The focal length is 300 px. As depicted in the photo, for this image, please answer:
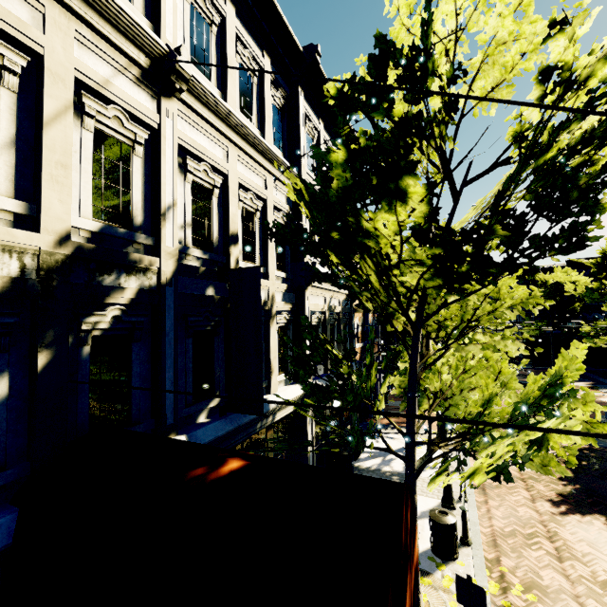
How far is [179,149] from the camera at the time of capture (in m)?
5.80

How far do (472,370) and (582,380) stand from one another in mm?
28027

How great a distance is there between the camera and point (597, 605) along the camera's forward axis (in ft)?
19.7

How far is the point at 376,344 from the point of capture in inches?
794

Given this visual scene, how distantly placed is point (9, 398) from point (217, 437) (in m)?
3.22

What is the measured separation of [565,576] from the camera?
6.71 meters

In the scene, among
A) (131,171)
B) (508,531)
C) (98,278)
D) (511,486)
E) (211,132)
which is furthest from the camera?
(511,486)

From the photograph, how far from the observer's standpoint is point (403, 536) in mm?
2426

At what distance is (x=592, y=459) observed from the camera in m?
12.0

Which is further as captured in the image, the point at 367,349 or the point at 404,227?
the point at 367,349

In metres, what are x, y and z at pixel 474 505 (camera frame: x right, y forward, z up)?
(5.12, 9.08, -6.03)

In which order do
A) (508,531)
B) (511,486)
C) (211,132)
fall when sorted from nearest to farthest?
(211,132), (508,531), (511,486)

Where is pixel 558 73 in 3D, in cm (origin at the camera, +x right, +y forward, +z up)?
(375, 447, 339)

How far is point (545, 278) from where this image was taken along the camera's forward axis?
31.1 m

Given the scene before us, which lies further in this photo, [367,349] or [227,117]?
[227,117]

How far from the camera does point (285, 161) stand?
880 cm

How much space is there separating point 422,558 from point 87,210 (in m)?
9.76

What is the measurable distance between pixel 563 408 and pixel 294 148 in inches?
372

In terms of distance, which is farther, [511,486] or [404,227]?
[511,486]

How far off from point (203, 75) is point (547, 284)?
3634 cm

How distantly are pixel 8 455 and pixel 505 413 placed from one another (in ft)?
21.3

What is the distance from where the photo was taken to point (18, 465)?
134 inches

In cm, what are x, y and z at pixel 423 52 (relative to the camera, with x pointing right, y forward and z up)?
(200, 507, 419)
